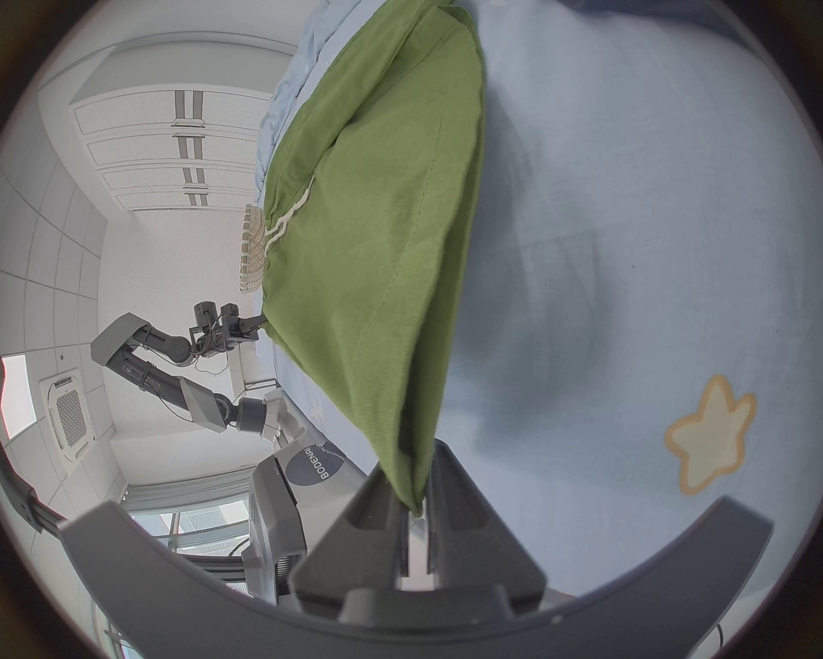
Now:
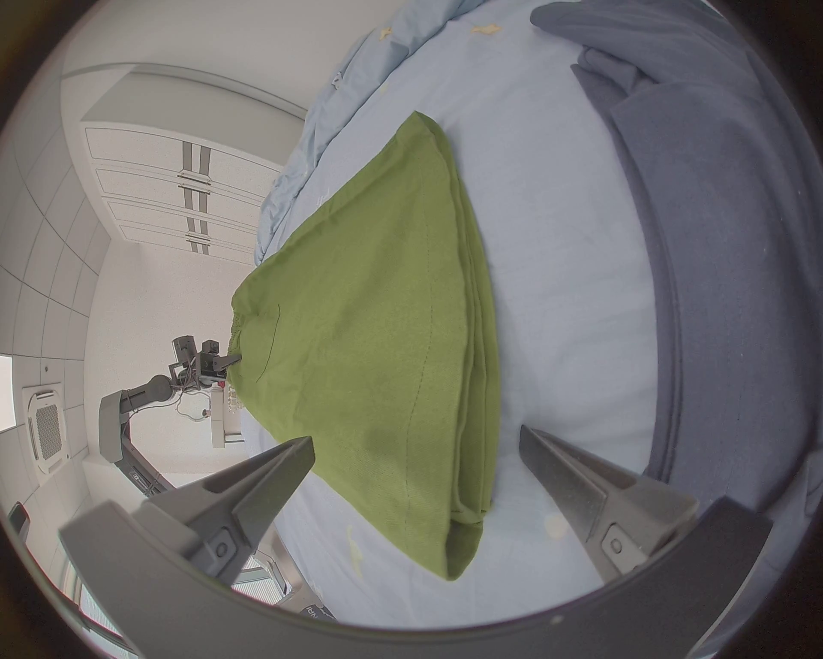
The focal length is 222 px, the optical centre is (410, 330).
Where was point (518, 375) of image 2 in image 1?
moved
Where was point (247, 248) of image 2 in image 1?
[247, 190]
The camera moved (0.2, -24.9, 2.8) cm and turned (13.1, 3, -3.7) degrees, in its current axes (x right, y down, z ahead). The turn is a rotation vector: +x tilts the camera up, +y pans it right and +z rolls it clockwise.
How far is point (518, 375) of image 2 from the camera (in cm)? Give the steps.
Same point in image 1: it moved, so can't triangulate
Estimated depth ≈ 8.3 cm
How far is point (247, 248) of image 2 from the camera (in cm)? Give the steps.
Same point in image 1: (247, 190)
Lens distortion: too large to triangulate
Estimated depth ≈ 173.3 cm
